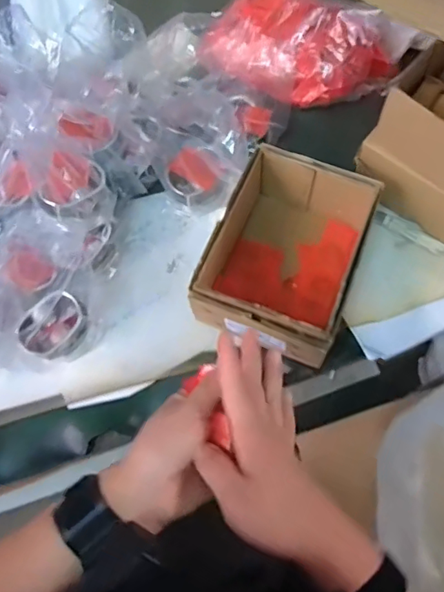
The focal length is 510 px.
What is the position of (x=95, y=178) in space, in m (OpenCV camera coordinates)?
(-0.146, -0.136, 0.589)

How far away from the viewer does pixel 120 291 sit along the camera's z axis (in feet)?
2.082

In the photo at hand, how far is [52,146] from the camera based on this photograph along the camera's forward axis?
546 millimetres

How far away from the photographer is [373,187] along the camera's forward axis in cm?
53.7

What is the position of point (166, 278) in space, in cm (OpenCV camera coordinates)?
(-6.8, -2.2, 63.7)

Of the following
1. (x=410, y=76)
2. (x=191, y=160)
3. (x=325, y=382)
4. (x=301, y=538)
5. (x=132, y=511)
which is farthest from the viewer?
(x=325, y=382)

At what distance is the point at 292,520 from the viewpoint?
340 millimetres

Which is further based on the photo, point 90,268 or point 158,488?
point 90,268

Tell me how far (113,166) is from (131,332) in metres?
0.199

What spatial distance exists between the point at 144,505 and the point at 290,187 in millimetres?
368

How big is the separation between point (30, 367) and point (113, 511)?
28.8 cm

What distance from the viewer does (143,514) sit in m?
0.371

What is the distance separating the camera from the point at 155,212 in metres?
0.662

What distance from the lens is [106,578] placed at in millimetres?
337

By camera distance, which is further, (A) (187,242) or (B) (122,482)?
(A) (187,242)

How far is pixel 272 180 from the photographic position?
58.9cm

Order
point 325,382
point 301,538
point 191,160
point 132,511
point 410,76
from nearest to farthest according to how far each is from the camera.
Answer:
1. point 301,538
2. point 132,511
3. point 410,76
4. point 191,160
5. point 325,382

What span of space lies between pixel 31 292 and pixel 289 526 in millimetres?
384

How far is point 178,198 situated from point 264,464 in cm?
38.0

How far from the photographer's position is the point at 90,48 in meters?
0.610

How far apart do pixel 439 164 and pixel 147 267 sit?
14.08 inches

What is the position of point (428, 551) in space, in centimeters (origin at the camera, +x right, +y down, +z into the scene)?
(22.8, 28.0, 57.5)

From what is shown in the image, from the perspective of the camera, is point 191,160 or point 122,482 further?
point 191,160
